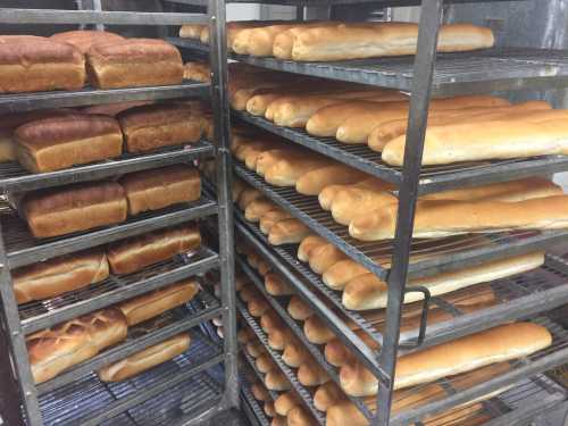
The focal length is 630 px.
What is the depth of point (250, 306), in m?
1.857
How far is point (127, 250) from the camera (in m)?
1.589
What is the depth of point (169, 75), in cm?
154.5
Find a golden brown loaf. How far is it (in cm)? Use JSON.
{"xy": [379, 41], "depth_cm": 135.7}
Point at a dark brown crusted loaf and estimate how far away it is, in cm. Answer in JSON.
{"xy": [75, 208], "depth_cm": 145.6}
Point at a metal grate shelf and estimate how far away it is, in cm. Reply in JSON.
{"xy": [114, 290], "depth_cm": 155.1}
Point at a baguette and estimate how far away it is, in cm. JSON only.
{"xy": [453, 357], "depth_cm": 130.7}
